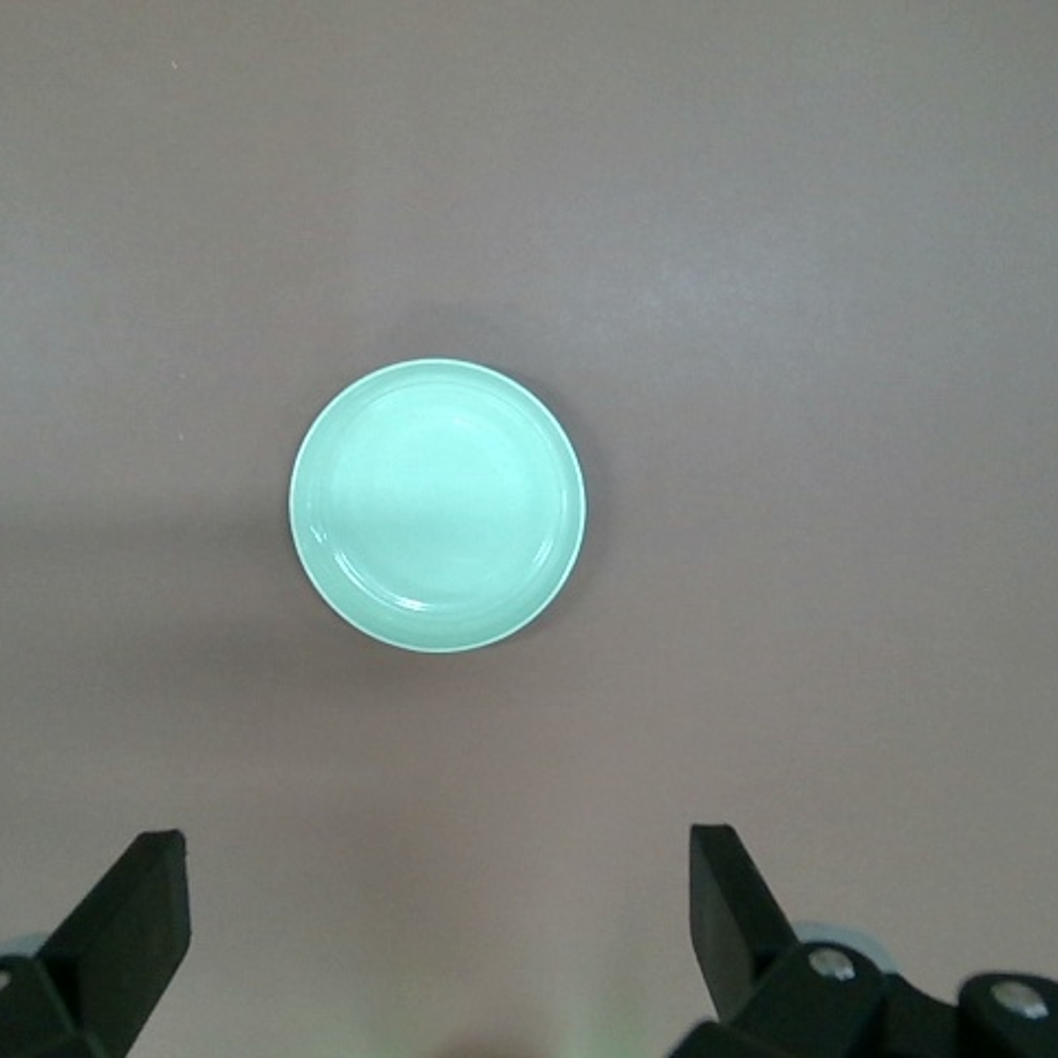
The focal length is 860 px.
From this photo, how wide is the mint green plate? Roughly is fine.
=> 20 centimetres.
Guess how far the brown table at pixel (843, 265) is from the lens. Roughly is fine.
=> 56 centimetres.
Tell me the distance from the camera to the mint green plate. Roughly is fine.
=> 59 centimetres.
